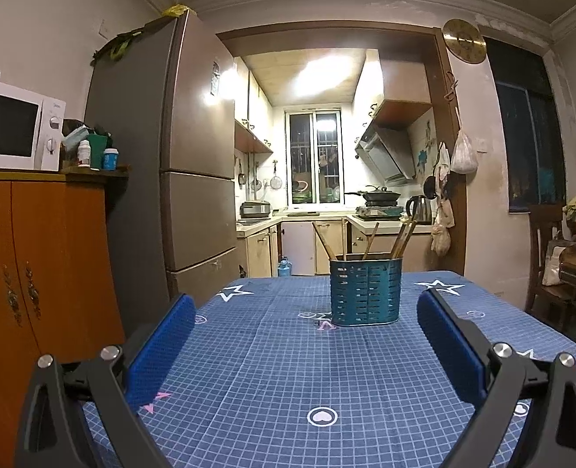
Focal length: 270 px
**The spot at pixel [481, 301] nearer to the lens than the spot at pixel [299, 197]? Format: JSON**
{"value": true}

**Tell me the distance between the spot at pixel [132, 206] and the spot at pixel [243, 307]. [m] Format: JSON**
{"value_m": 0.61}

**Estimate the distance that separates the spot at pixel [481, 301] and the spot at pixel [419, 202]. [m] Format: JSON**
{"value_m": 1.38}

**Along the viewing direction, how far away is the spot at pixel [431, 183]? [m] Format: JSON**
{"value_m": 1.48}

